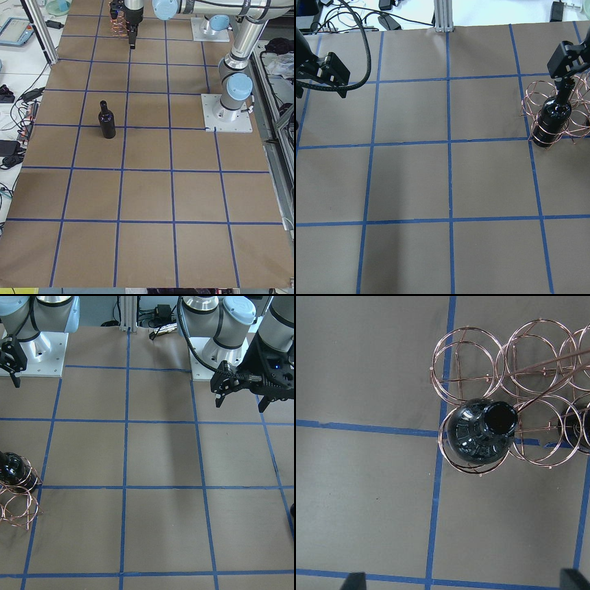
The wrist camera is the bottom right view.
fingertips to the basket at pixel (525, 357) ... 0.405 m.
